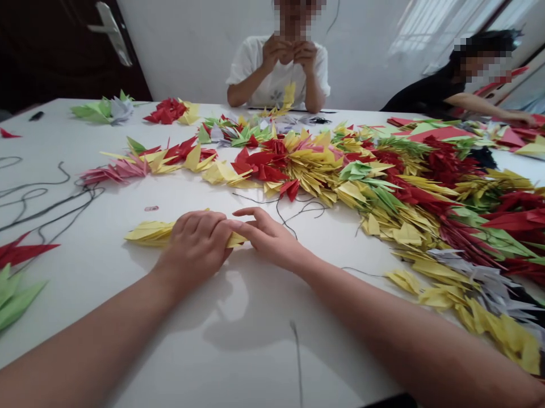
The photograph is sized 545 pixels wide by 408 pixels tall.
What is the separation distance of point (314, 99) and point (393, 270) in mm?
929

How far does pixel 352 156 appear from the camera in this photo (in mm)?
442

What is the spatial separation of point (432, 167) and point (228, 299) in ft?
1.862

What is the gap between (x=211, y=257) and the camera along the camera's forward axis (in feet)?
0.629

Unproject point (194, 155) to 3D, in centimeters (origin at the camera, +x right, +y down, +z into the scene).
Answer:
(-17.3, -14.1, 38.3)

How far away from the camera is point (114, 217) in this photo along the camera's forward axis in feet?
0.921

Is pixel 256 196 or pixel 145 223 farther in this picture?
pixel 256 196

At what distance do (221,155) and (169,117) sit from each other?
0.366m

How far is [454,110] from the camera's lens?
3.957 feet

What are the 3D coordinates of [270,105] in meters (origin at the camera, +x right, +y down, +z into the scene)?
(-0.015, -0.675, 0.927)

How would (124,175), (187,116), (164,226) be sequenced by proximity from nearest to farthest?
(164,226), (124,175), (187,116)

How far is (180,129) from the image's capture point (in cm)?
61.8

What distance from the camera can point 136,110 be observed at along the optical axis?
0.681m

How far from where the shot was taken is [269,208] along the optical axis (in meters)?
0.344

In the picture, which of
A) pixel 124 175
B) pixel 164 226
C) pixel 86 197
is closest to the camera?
pixel 164 226

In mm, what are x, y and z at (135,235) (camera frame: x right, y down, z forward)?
(-199, 60, 244)

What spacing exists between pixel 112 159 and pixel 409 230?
56.5cm

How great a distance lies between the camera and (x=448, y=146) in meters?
0.452

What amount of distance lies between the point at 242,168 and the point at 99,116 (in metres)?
0.596

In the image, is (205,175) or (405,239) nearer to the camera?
(405,239)

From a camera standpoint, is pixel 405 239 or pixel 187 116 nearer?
pixel 405 239

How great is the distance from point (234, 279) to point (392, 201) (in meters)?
0.311

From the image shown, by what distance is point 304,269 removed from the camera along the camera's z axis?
0.629 ft
